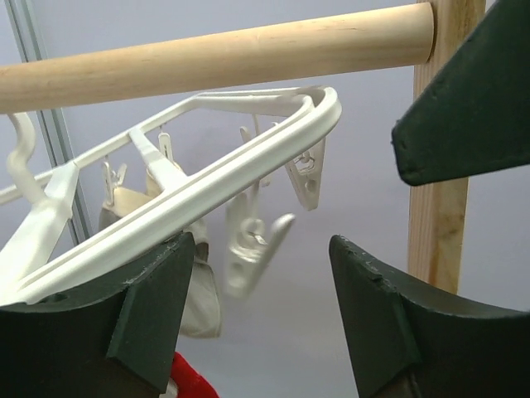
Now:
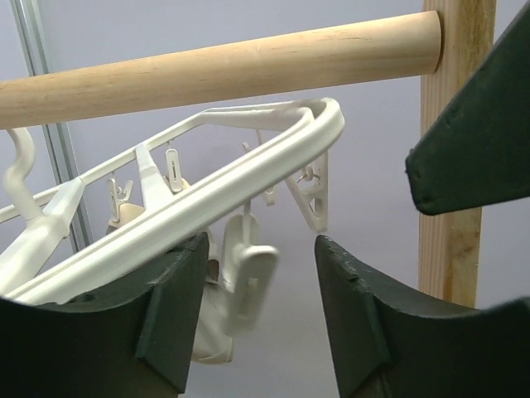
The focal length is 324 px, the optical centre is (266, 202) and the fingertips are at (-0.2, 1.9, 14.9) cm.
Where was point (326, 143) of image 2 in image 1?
[325, 130]
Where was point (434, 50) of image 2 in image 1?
[427, 41]
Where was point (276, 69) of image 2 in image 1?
[274, 58]
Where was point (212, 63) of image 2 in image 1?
[212, 51]
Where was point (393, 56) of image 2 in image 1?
[388, 47]
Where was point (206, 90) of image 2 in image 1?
[206, 78]
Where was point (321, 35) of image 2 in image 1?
[320, 25]
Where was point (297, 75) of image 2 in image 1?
[296, 64]
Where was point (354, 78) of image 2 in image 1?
[351, 67]
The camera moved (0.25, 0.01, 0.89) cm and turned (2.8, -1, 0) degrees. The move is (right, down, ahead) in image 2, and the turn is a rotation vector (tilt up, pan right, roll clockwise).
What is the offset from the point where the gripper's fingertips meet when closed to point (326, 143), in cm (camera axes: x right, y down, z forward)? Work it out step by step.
Same point in image 1: (325, 130)
Lens distortion: small
Without the rotation = (325, 130) rotated by (-2.8, 1, 0) degrees = (330, 146)
Shift in x = 330 - 326 = 4 px, too small to triangulate
Estimated depth ≈ 13.7 cm
Right of the camera = (x - centre x) · depth / focal length = (326 - 266) · 13.7 / 324 = 2.5 cm
Down from the camera = (y - centre y) · depth / focal length = (143 - 202) · 13.7 / 324 = -2.5 cm
Offset = (right, down, depth) - fingertips = (2.5, -2.5, 13.7) - (-0.2, 1.9, 14.9) = (2.7, -4.4, -1.2) cm
Between the fingers? no
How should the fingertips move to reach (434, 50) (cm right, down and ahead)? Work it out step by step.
Same point in image 1: (427, 41)
Lens distortion: small
Without the rotation = (427, 41) rotated by (-2.8, 1, 0) degrees = (430, 59)
Shift in y = 59 - 50 = 9 px, too small to triangulate
Estimated depth ≈ 14.9 cm
Right of the camera = (x - centre x) · depth / focal length = (434 - 266) · 14.9 / 324 = 7.7 cm
Down from the camera = (y - centre y) · depth / focal length = (50 - 202) · 14.9 / 324 = -7.0 cm
Offset = (right, down, depth) - fingertips = (7.7, -7.0, 14.9) - (-0.2, 1.9, 14.9) = (7.9, -8.9, 0.0) cm
Between the fingers? no
